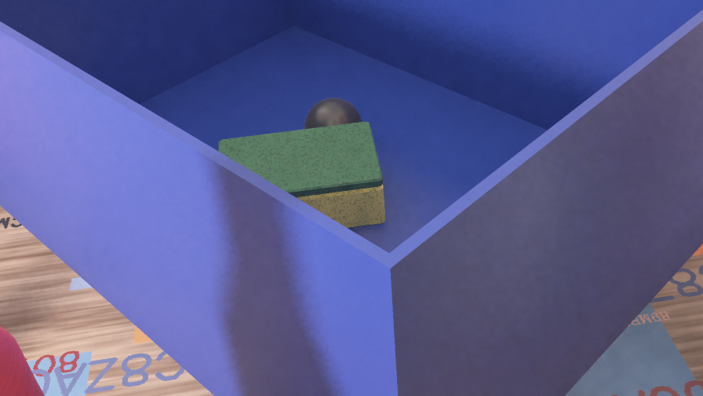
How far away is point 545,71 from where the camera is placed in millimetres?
532

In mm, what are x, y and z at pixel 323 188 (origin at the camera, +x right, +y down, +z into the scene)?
(-16, -6, 467)

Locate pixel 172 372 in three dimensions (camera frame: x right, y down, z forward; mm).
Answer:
(-93, 91, 417)

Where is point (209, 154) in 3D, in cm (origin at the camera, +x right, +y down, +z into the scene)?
(-4.8, -1.5, 27.1)

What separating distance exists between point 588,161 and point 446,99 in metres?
0.31

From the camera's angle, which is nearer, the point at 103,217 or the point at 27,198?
the point at 103,217

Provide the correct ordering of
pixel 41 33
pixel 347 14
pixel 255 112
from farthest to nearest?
pixel 347 14 → pixel 255 112 → pixel 41 33

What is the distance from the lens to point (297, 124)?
1.919ft

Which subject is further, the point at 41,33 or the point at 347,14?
the point at 347,14

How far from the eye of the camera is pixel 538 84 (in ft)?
1.78

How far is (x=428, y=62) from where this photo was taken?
608 millimetres

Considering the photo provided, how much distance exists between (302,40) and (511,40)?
212 mm

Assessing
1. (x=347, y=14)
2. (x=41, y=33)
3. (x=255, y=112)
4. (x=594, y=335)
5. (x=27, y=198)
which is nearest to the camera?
(x=594, y=335)

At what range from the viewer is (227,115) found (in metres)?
0.60

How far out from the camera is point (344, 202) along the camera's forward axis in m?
0.48

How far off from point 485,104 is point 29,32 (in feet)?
1.05

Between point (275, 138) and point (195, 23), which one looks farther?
point (195, 23)

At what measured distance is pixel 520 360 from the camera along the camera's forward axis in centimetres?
32.4

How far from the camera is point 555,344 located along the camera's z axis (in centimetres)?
34.7

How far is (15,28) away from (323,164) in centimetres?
22.9

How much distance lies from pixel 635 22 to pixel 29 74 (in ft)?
1.09

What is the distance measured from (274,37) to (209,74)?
7.5cm

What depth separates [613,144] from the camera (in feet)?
0.99
